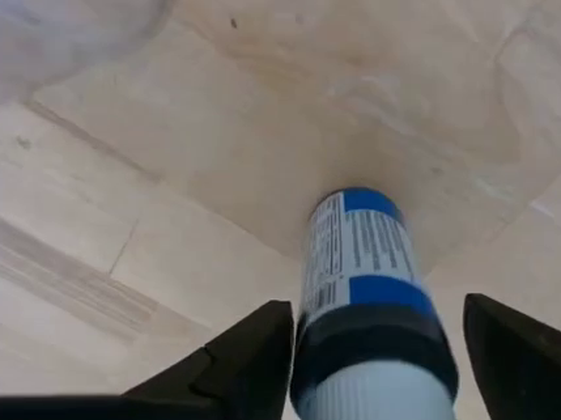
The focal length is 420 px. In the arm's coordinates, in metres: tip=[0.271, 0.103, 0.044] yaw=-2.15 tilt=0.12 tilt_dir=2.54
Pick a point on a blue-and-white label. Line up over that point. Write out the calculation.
Blue-and-white label: at (364, 283)
Spot straight below the gripper: (368, 225)
Error right in the picture ~ -0.005 m
Error up in the picture ~ 0.018 m (as if seen from straight overhead; perspective puts the point's pixel below the landing spot)
Picture right, in the arm's axes = (cos(yaw), sin(yaw)) = (cos(-2.15), sin(-2.15)) = (-0.547, -0.837)
Picture up, in the arm's axes = (-sin(yaw), cos(yaw)) = (0.837, -0.547)
Move = error right * picture right + error up * picture up = -0.005 * (-0.547, -0.837) + 0.018 * (0.837, -0.547) = (0.018, -0.006) m
New position = tip + move = (0.271, 0.103) + (0.018, -0.006) = (0.289, 0.097) m
Distance to move = sqrt(0.018**2 + (-0.006)**2) = 0.019 m
Lined up before moving (within 0.02 m)? 0.019 < 0.02, so yes
